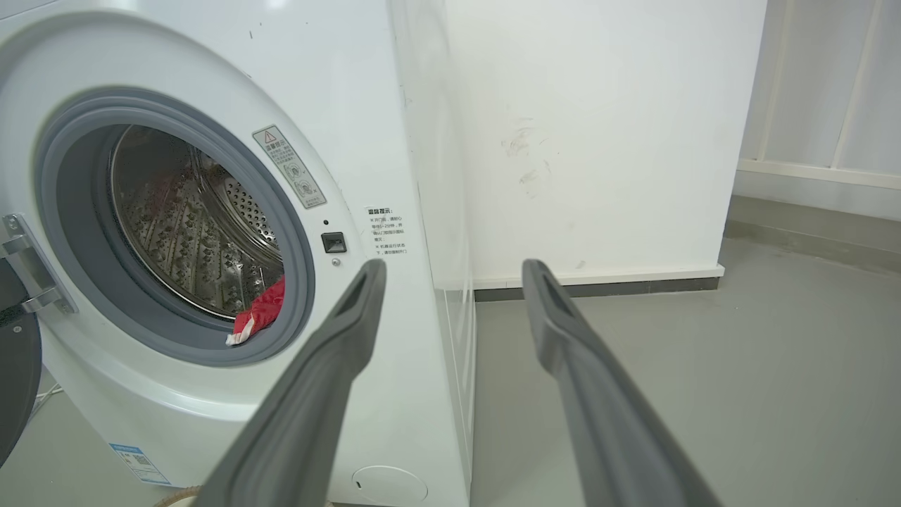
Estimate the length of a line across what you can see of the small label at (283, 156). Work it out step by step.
Physical size ≈ 8.3 cm
Edges: (263, 129), (318, 204)
Size in the image = sqrt((318 - 263)^2 + (204 - 129)^2) = 93 px
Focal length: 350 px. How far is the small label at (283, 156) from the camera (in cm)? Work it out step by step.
Distance from the camera = focal length * physical size / size in the image = 350 * 8.3 / 93 = 31.2 cm
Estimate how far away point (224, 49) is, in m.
0.270
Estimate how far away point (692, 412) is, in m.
0.640
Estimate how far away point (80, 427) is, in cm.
77.9
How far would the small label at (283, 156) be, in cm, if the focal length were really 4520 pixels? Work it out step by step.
Distance from the camera = focal length * physical size / size in the image = 4520 * 8.3 / 93 = 403.4 cm
